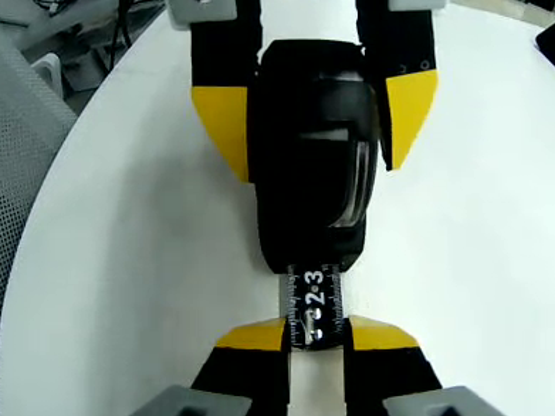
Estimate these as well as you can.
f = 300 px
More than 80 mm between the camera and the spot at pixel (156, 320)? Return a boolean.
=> true
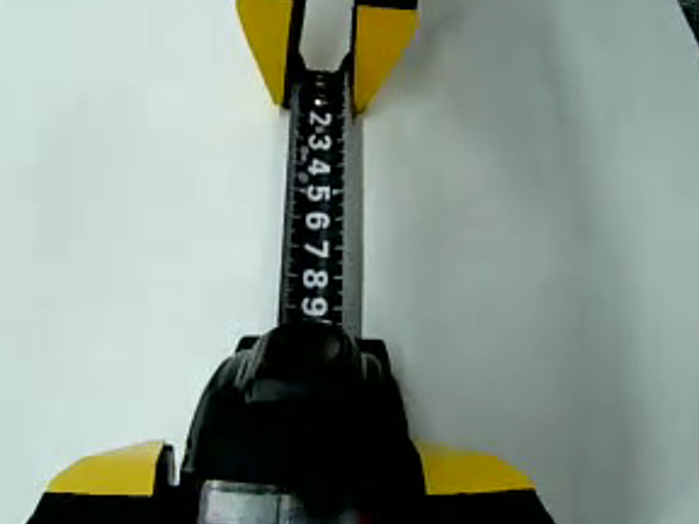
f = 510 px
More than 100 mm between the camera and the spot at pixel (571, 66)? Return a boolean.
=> true
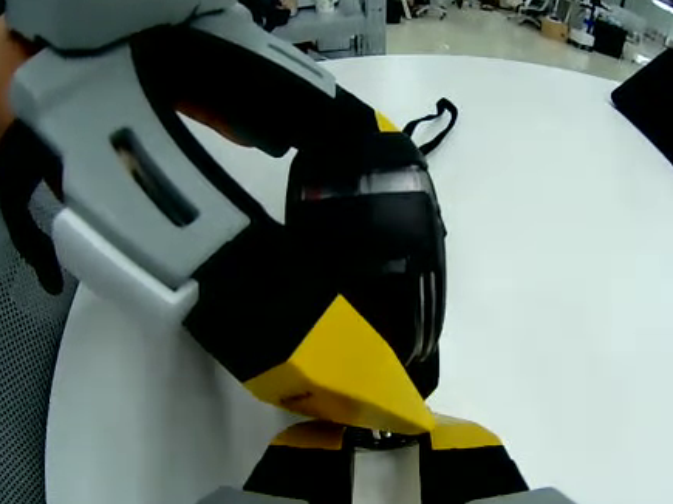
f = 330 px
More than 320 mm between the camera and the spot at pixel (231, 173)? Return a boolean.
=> false
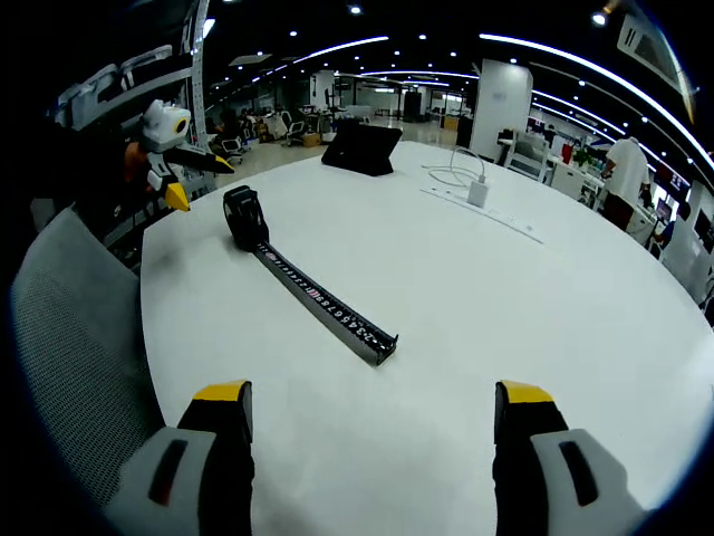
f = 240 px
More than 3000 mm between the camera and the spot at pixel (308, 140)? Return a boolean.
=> true
